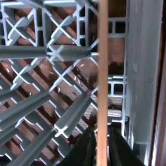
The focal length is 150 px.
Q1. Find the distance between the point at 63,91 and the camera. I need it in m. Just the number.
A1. 0.193

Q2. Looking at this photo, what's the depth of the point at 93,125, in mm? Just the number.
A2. 192

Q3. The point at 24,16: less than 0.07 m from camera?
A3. No

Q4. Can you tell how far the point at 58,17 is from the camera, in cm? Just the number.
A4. 17.3

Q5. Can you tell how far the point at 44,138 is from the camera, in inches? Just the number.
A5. 7.5

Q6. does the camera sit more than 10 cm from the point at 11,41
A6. Yes

